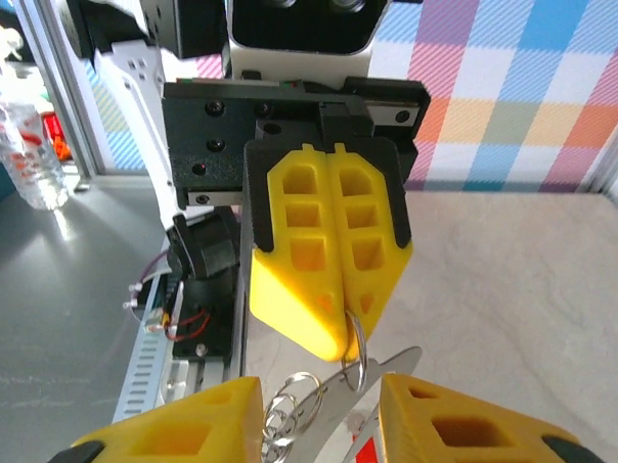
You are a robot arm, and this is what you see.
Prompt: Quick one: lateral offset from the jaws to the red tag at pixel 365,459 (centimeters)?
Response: Right by 5.0 centimeters.

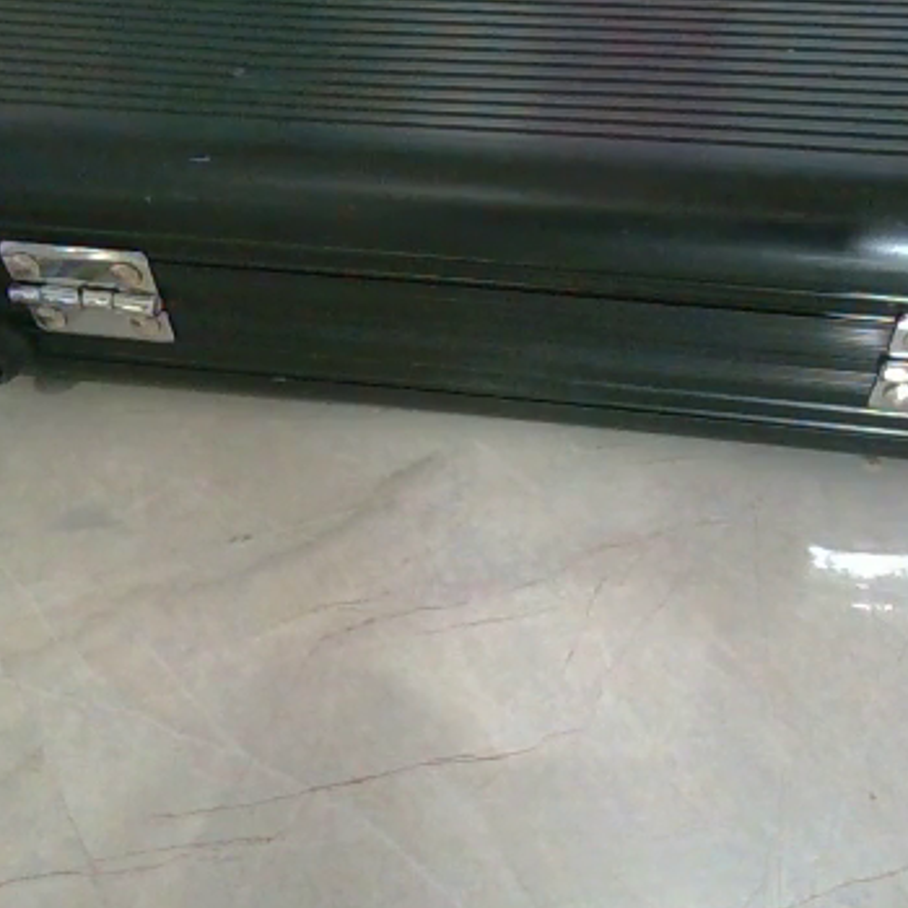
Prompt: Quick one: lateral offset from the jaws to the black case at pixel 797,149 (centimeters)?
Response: Right by 5.5 centimeters.

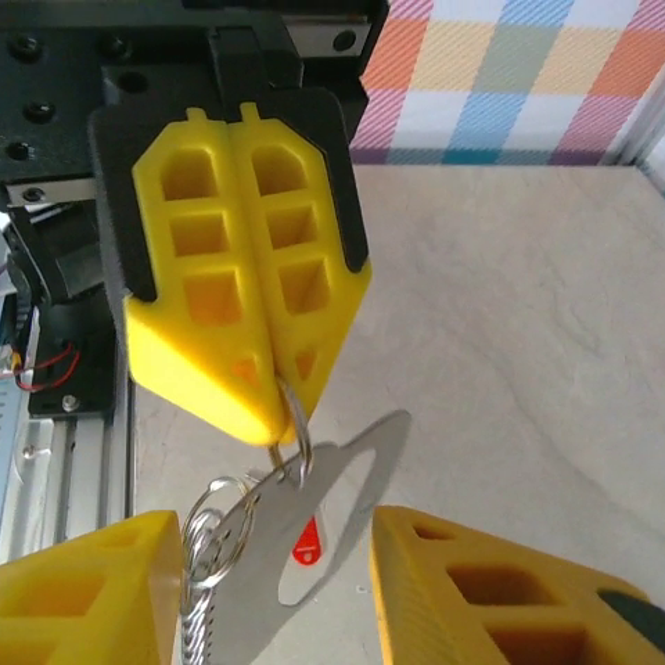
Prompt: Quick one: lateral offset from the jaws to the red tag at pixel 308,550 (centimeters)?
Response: Right by 2.9 centimeters.

